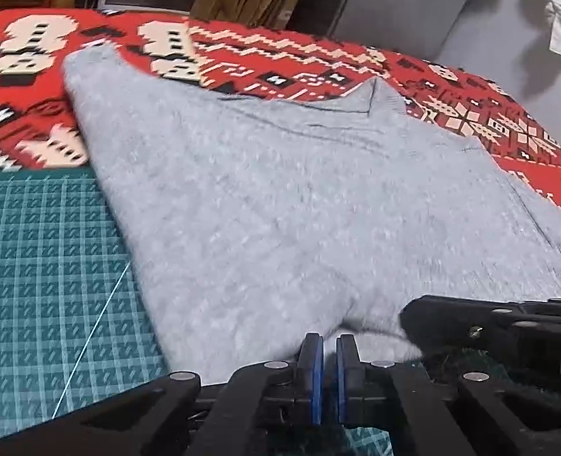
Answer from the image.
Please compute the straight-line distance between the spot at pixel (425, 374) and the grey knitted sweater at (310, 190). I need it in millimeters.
155mm
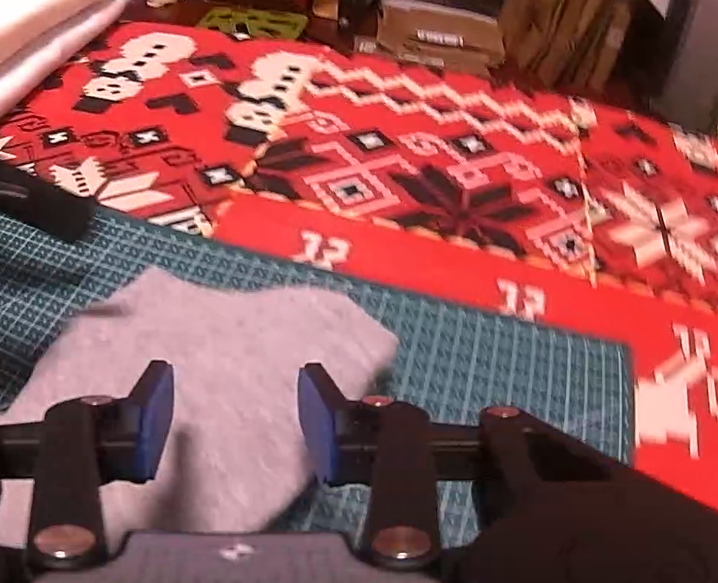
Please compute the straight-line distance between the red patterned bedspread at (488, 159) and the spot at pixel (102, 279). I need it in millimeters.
268mm
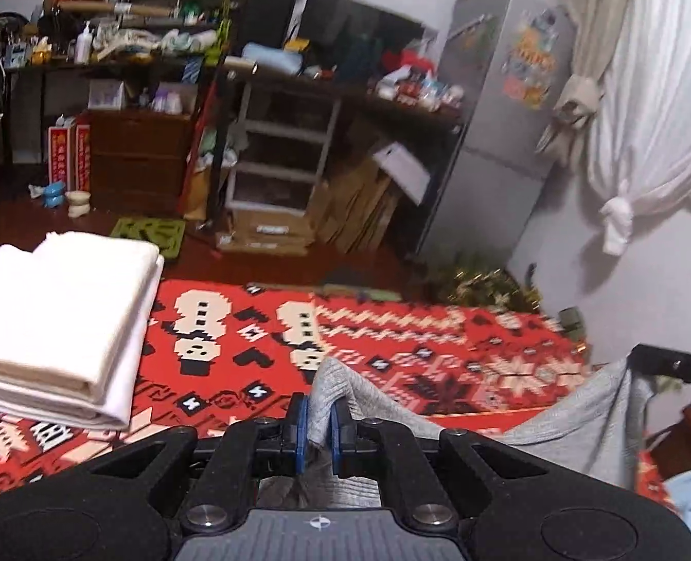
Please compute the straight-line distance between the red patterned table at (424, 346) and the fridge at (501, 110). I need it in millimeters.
1358mm
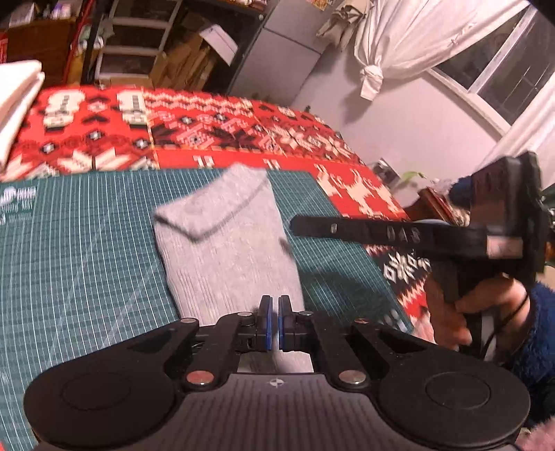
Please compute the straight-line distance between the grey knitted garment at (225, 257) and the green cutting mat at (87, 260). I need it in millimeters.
120mm
